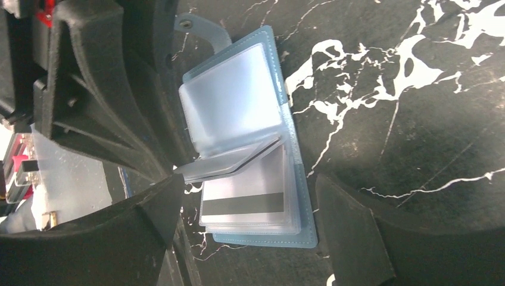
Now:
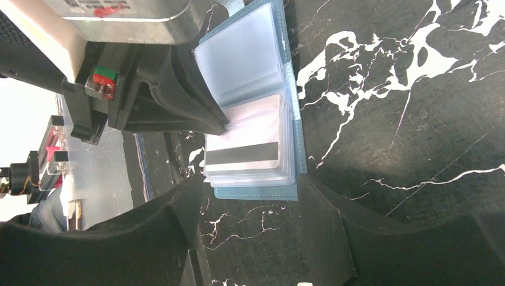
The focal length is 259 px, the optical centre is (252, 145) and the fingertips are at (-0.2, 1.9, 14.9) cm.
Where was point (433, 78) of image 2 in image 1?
[420, 88]
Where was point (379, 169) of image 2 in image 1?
[370, 178]
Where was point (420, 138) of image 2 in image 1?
[409, 147]
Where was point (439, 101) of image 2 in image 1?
[426, 111]
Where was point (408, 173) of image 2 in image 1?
[398, 182]
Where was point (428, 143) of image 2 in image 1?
[417, 152]
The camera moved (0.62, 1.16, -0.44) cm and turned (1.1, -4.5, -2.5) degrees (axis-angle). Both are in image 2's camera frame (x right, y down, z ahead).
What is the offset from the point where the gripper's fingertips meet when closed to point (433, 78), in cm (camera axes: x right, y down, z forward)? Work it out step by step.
Match in image 1: (420, 88)
Lens distortion: small
With the camera's turn undone = (420, 88) rotated by (-1.1, 4.5, 2.5) degrees = (452, 98)
Parallax in y = 98 - 78 = 20 px
Pixels from centre = 98 - 145 = -47 px
Depth = (focal length × move down - pixels from centre × move ahead) / parallax = (259 × 1.16 - (-47) × (-0.44)) / 20 = (300.44 - 20.68) / 20 = 279.76 / 20 = 14.0 cm
Right of the camera = (x - centre x) × depth / focal length = (433 - 252) × 14.0 / 259 = 9.8 cm
Down from the camera = (y - centre y) × depth / focal length = (78 - 145) × 14.0 / 259 = -3.6 cm
From the fingertips = (right, down, depth) - fingertips = (9.8, -3.6, 14.0) - (-0.2, 1.9, 14.9) = (10.0, -5.5, -0.9) cm
Would closing now pinch that exact spot? no
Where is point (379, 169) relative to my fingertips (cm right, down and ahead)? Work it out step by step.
Match in image 1: (370, 178)
Lens distortion: small
With the camera's turn undone = (370, 178) rotated by (-1.1, 4.5, 2.5) degrees = (394, 190)
Parallax in y = 190 - 169 = 21 px
Pixels from centre = 190 - 145 = 45 px
Depth = (focal length × move down - pixels from centre × move ahead) / parallax = (259 × 1.16 - 45 × (-0.44)) / 21 = (300.44 - (-19.8)) / 21 = 320.24 / 21 = 15.2 cm
Right of the camera = (x - centre x) × depth / focal length = (379 - 252) × 15.2 / 259 = 7.5 cm
Down from the camera = (y - centre y) × depth / focal length = (169 - 145) × 15.2 / 259 = 1.4 cm
From the fingertips = (right, down, depth) - fingertips = (7.5, 1.4, 15.2) - (-0.2, 1.9, 14.9) = (7.7, -0.5, 0.3) cm
Would closing now pinch that exact spot? no
